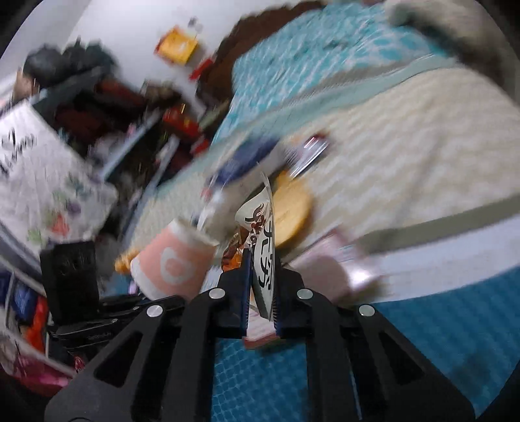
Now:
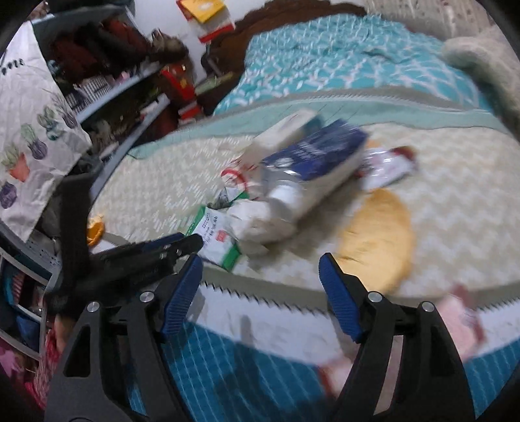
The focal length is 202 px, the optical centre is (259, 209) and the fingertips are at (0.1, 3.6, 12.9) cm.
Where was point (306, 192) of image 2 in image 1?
[231, 192]
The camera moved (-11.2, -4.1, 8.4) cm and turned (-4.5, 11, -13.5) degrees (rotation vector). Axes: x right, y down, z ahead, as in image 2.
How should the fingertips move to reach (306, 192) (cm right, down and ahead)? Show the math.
In image 1: (231, 192)
Lens distortion: small
With the camera's turn undone = (231, 192) rotated by (4.5, -11, 13.5) degrees = (197, 164)
Disparity in x = 197 − 306 = -109 px
Pixels from centre = 197 − 259 = -62 px
Depth = (focal length × move right − pixels from centre × move ahead) ÷ disparity = (202 × (-11.2) − (-62) × 8.4) ÷ (-109) = (-2262.4 − (-520.8)) ÷ (-109) = -1741.6 ÷ (-109) = 16.0 cm
Right of the camera = (x − centre x) × depth ÷ focal length = (306 − 259) × 16.0 ÷ 202 = 3.7 cm
Down from the camera = (y − centre y) × depth ÷ focal length = (192 − 209) × 16.0 ÷ 202 = -1.3 cm
Offset = (right, down, depth) − fingertips = (3.7, -1.3, 16.0) − (0.1, 3.6, 12.9) = (3.6, -4.9, 3.1) cm
Is that point where the fingertips would close? no
